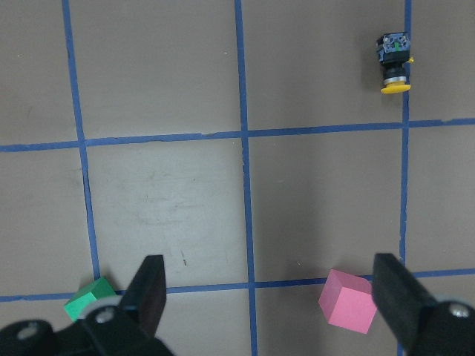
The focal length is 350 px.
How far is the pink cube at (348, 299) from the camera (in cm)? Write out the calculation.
Physical span: about 7.9 cm
Edge pixels: (341, 326), (356, 276)
Span in pixels = sqrt((356 - 341)^2 + (326 - 276)^2) = 52 px
Distance from the camera = focal length * physical span / span in pixels = 350 * 7.9 / 52 = 53.2 cm
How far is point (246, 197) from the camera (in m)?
0.53
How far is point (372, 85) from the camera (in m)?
0.51
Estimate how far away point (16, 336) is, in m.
0.09
